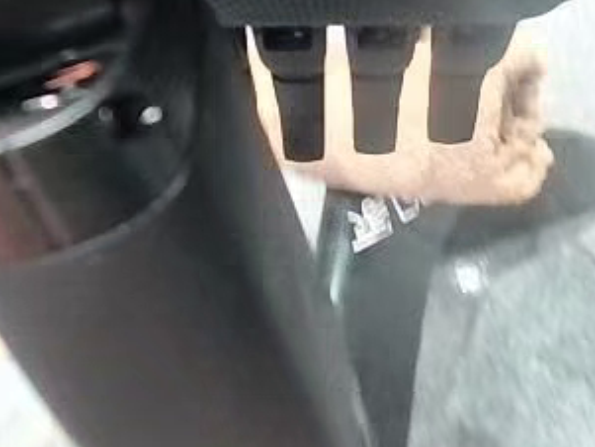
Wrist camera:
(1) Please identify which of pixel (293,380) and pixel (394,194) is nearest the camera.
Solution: Pixel (293,380) is closer to the camera.
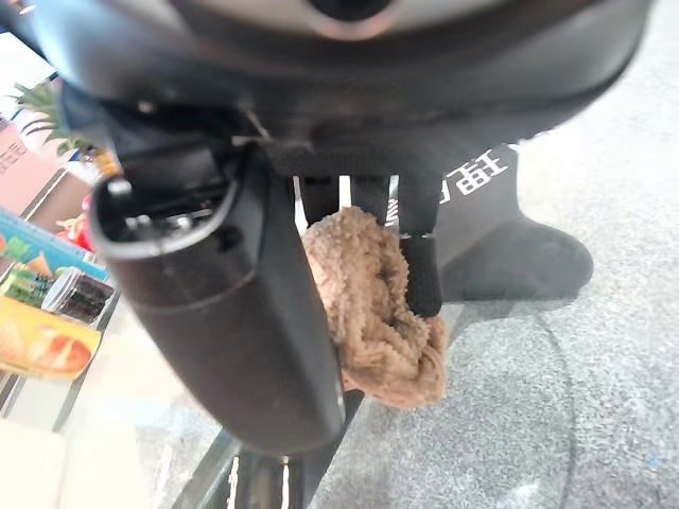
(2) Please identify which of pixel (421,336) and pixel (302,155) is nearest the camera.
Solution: Pixel (302,155) is closer to the camera.
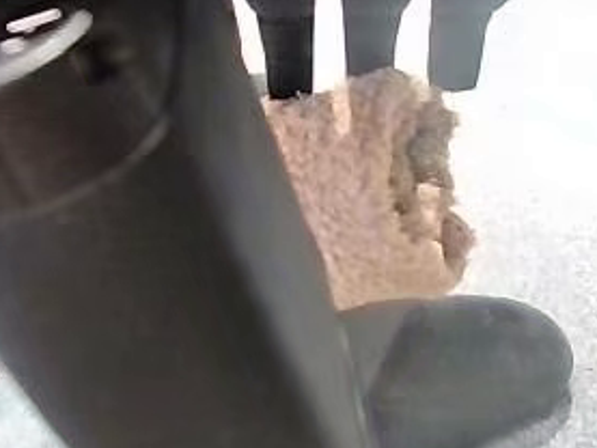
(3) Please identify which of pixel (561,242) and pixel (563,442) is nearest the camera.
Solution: Pixel (563,442) is closer to the camera.
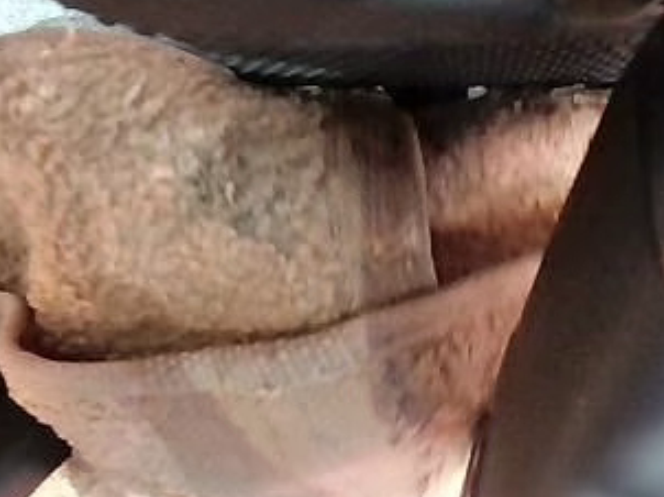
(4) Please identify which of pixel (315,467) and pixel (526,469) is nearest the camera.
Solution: Pixel (526,469) is closer to the camera.
